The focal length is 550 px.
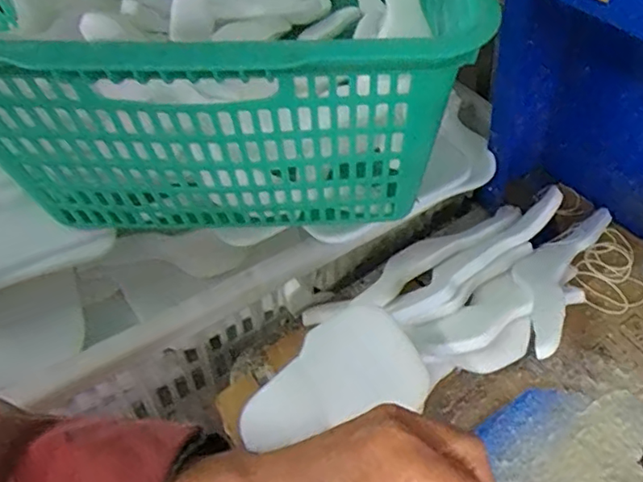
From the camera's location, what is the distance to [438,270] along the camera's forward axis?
0.613 metres

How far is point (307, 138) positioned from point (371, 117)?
0.051m

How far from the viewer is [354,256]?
691mm

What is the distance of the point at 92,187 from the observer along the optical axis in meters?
0.478

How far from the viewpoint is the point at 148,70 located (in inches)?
12.43

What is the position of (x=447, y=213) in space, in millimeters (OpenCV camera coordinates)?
(170, -39, 730)

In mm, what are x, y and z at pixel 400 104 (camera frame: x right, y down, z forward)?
(56, -96, 372)

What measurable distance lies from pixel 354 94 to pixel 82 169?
0.753 ft

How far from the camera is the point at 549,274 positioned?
55.5 centimetres

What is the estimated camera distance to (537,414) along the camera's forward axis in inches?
20.36

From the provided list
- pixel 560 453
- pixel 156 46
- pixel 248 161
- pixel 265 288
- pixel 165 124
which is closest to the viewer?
pixel 156 46

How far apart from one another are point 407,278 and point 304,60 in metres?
0.348

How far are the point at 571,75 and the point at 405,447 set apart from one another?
0.474 meters

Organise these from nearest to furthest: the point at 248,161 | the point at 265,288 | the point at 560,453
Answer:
the point at 248,161 → the point at 560,453 → the point at 265,288

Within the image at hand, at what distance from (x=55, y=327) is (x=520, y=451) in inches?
16.91

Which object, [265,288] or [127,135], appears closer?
[127,135]

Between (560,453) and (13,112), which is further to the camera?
(560,453)

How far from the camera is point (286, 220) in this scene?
0.515m

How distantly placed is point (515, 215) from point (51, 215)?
0.481 m

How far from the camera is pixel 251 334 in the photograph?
666mm

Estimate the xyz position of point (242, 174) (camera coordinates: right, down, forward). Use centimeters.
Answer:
(-6.0, -5.4, 44.0)

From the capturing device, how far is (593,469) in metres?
0.483

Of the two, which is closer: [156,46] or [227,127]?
[156,46]
